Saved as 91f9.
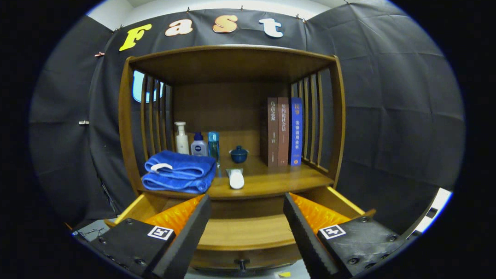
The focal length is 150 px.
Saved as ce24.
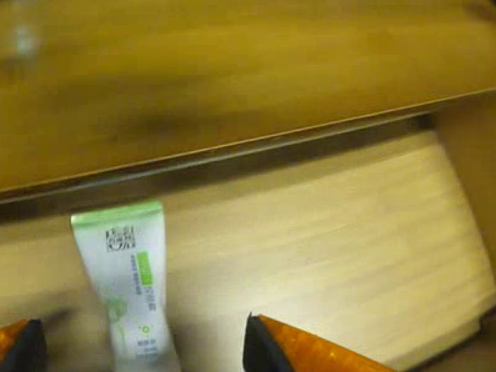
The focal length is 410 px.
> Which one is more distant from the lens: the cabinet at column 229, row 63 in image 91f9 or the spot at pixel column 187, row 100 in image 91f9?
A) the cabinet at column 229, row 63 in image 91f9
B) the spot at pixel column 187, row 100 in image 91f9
B
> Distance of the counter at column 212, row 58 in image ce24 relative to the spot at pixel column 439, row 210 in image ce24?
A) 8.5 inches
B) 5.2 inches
A
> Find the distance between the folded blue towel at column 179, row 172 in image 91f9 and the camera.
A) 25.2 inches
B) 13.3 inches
B
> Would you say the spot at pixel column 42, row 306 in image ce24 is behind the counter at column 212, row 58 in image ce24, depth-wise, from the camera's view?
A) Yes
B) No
A
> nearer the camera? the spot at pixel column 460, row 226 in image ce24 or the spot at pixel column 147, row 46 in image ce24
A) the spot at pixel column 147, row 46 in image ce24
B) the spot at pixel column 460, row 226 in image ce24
A
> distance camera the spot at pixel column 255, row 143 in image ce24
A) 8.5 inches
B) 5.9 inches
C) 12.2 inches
B
